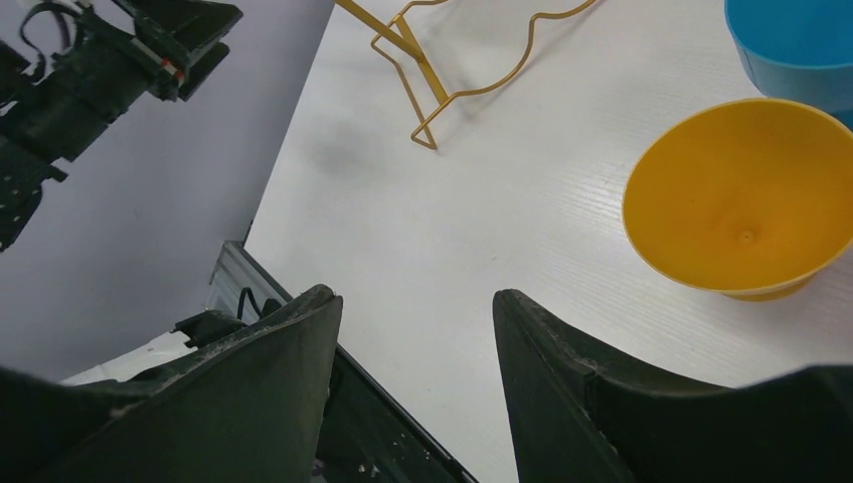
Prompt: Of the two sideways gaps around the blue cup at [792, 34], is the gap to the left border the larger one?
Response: Yes

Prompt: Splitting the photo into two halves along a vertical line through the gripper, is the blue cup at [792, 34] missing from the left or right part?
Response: Left

